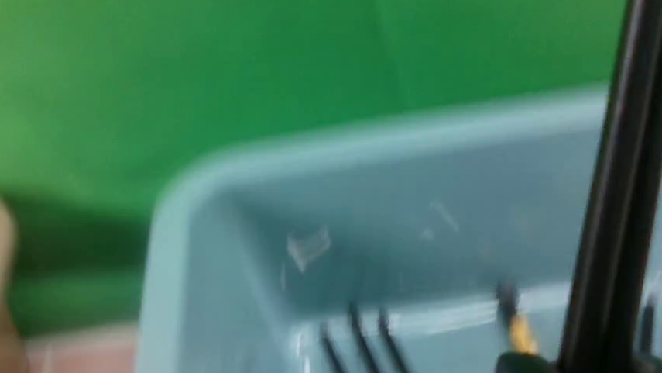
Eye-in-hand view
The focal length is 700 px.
Input: Estimate the camera's range to pixel (301, 103). [meters] Just the number.
Output: 0.245
Input: Can you tell me whether pixel (577, 217) or pixel (185, 1) is closer to the camera?
Output: pixel (185, 1)
Input: i need the depth for pixel (103, 63)
[meters] Just the number.
Output: 0.228
Input: How far is pixel (19, 165) from where the picture was taken? [meters] Just the number.
Output: 0.260
